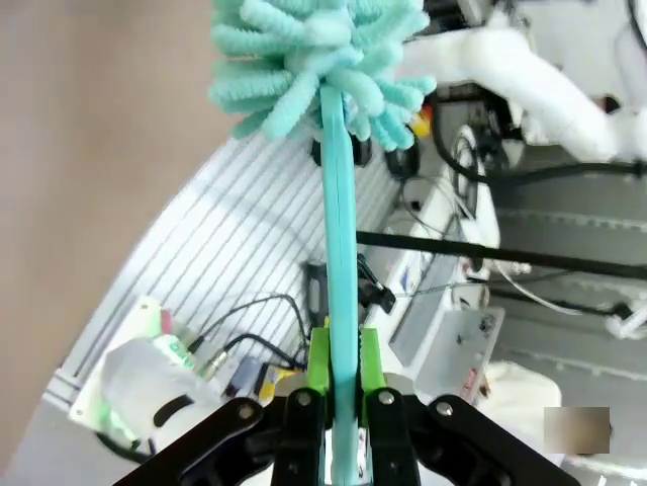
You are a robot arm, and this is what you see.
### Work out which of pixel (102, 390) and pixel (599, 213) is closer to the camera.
pixel (102, 390)

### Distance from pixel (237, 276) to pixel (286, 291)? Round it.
approximately 13 centimetres

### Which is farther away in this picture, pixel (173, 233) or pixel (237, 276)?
pixel (237, 276)

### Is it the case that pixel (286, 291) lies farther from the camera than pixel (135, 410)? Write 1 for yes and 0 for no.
1

